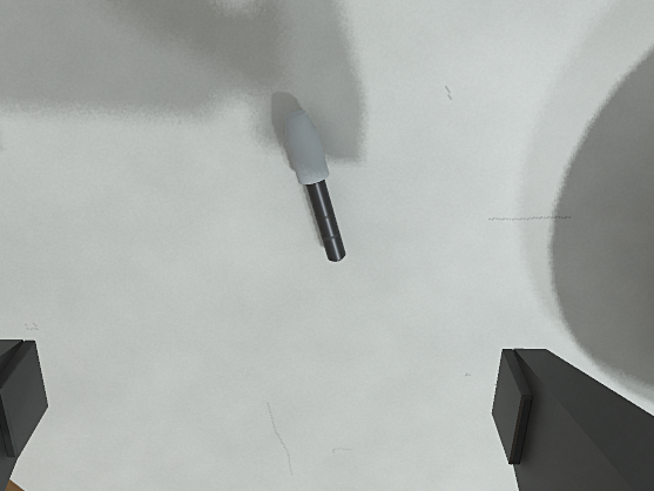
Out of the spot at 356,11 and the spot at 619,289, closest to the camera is the spot at 356,11.
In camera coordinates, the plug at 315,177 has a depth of two hundred one millimetres.
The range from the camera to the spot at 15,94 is two hundred one millimetres.
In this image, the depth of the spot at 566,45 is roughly one hundred ninety-one millimetres.
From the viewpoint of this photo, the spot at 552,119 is two hundred one millimetres away.
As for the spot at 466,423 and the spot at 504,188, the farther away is the spot at 466,423.
